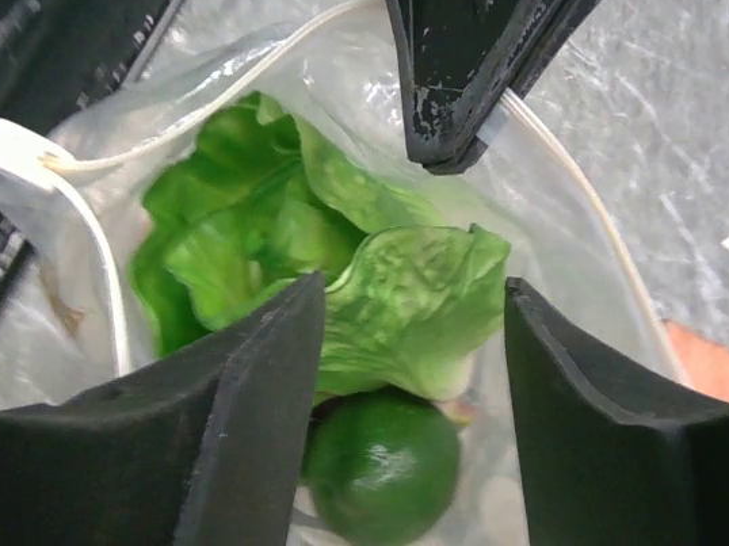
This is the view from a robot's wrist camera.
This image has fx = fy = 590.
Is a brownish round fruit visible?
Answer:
No.
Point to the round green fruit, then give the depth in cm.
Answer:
column 380, row 472, 22.3 centimetres
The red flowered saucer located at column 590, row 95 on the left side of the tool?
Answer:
Not found.
